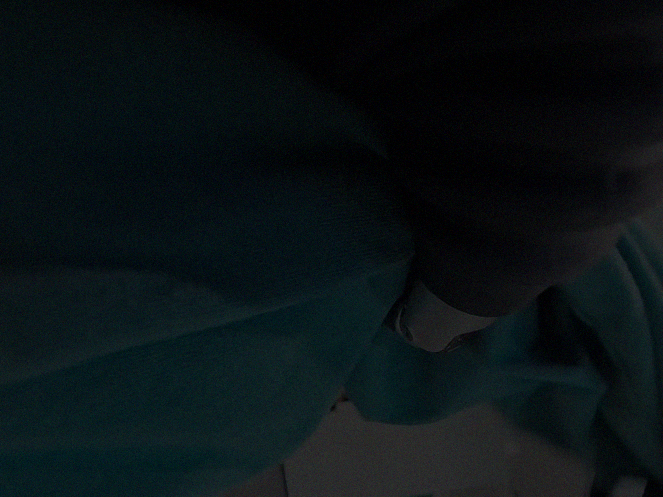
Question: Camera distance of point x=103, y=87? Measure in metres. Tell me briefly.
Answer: Roughly 0.071 m.

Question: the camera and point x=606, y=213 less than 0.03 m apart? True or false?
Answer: False.

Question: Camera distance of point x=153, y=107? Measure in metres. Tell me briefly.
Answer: I'd estimate 0.076 m.

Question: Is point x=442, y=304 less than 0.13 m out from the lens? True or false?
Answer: True.

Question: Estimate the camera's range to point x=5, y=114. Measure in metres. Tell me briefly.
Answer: Maybe 0.065 m.

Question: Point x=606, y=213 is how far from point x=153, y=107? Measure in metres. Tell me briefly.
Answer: Best guess: 0.096 m.

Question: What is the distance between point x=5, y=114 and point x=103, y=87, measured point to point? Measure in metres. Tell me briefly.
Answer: My estimate is 0.020 m.

